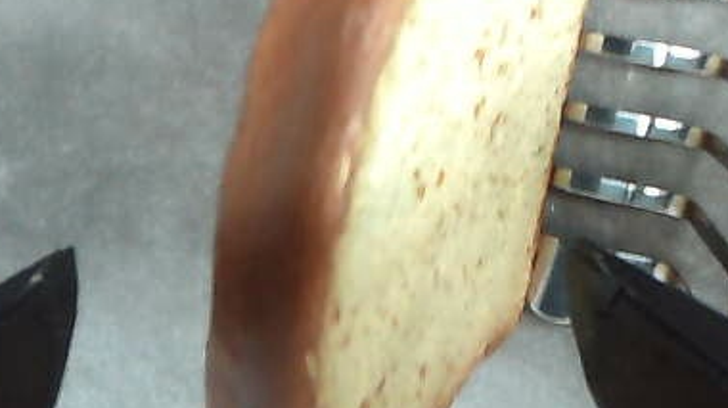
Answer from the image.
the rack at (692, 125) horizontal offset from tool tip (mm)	97 to the right
